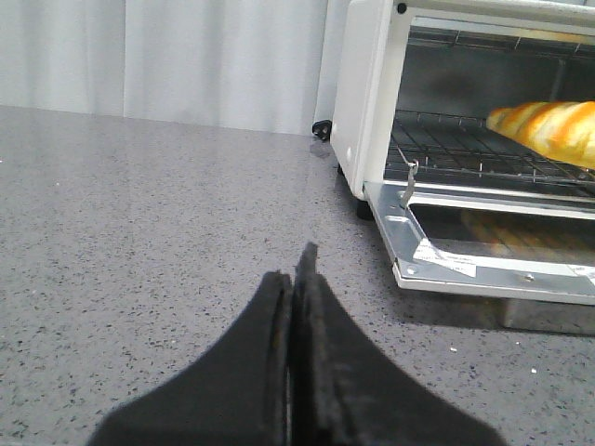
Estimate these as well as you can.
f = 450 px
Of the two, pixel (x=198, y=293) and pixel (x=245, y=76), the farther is pixel (x=245, y=76).
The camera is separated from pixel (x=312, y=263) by 12.9 cm.
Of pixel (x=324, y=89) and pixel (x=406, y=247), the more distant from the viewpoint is pixel (x=324, y=89).
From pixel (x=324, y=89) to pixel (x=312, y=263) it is 65.5 cm.
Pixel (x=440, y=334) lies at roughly 27.9 cm from the camera.
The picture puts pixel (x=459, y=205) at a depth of 39.0 cm.
